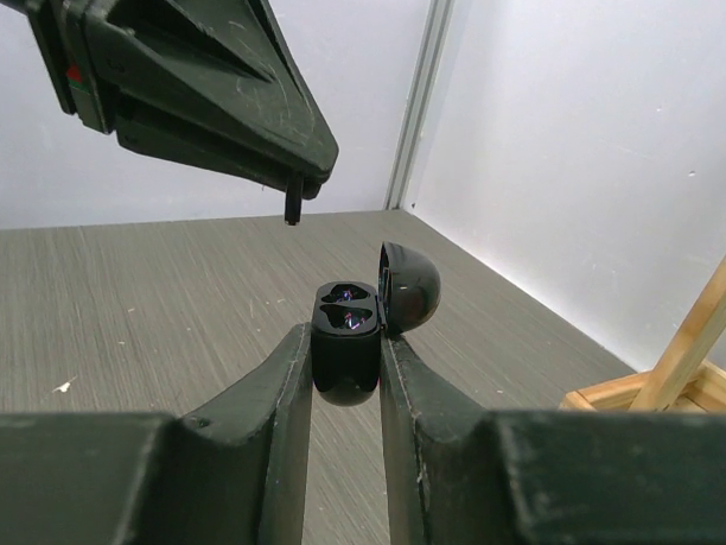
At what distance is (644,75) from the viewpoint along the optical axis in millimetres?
585

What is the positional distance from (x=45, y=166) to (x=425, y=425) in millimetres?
736

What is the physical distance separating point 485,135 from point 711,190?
0.347 meters

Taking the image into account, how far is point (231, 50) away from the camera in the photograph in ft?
0.493

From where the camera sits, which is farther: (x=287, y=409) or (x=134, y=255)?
(x=134, y=255)

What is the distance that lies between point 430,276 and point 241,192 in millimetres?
710

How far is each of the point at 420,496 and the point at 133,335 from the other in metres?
0.464

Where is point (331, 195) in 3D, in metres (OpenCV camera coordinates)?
(-0.061, -0.148, 0.900)

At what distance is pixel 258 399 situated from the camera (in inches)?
3.36

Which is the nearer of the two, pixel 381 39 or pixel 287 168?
pixel 287 168

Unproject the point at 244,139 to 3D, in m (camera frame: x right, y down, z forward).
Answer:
(-0.039, -0.044, 0.153)

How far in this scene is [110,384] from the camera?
0.398 metres

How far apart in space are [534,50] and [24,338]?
75.1cm

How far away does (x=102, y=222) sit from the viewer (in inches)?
27.61

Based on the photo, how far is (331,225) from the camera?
804 mm

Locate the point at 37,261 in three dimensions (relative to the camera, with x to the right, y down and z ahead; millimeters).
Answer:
(-382, -12, 533)

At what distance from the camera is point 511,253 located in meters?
0.771

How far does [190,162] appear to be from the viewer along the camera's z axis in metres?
0.177

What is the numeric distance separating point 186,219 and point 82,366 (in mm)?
402

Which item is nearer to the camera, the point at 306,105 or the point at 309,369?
the point at 309,369

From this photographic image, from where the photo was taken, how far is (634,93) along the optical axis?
1.957 ft

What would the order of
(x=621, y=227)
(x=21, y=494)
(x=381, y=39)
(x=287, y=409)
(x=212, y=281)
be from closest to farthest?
(x=21, y=494)
(x=287, y=409)
(x=212, y=281)
(x=621, y=227)
(x=381, y=39)

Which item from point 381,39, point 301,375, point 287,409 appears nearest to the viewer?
point 287,409
